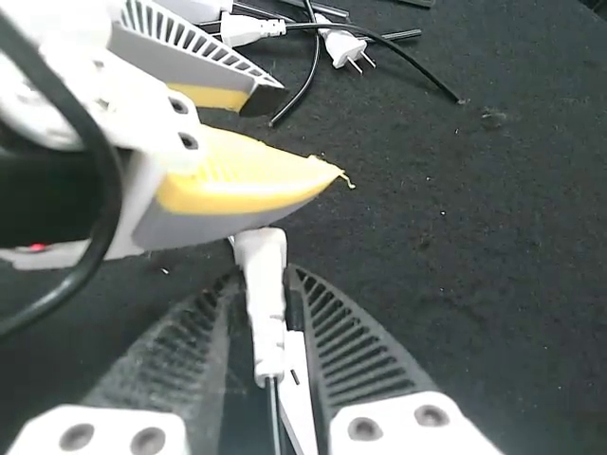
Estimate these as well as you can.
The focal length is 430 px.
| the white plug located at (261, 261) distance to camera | 0.113 metres |
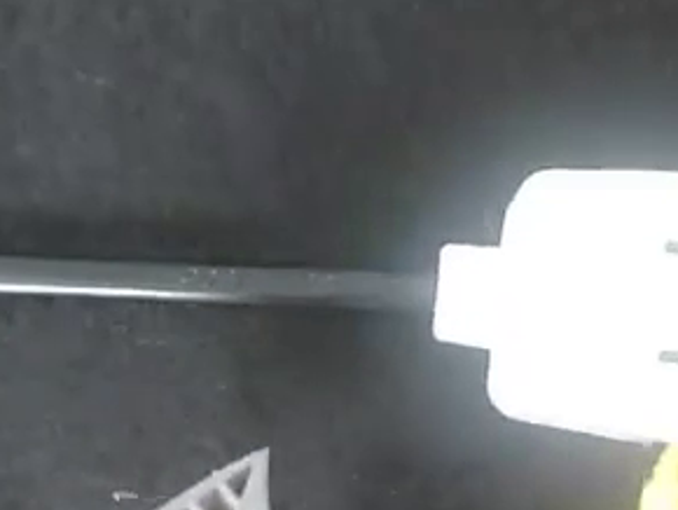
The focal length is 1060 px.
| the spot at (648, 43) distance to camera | 0.139 metres |
